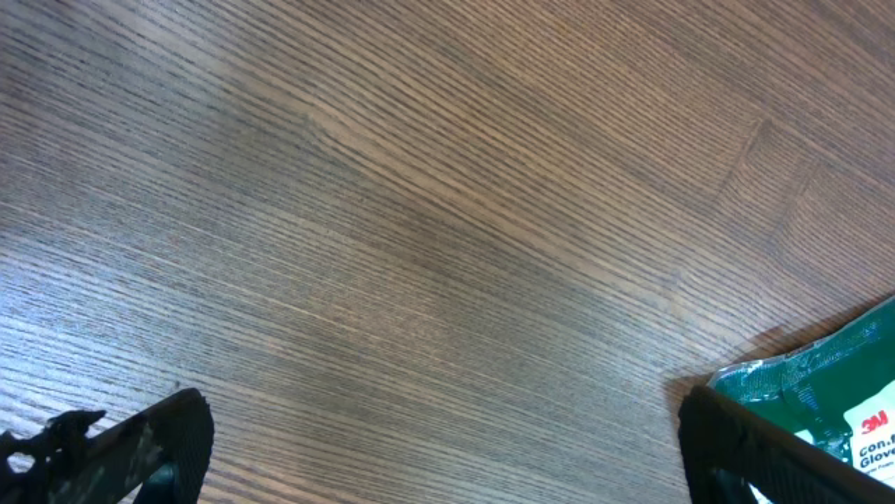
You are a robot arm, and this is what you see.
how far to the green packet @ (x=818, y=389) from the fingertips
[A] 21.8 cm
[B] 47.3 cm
A
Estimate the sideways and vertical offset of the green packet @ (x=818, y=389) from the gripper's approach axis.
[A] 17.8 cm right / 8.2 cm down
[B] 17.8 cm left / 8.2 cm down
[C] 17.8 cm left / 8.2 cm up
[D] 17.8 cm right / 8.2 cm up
A
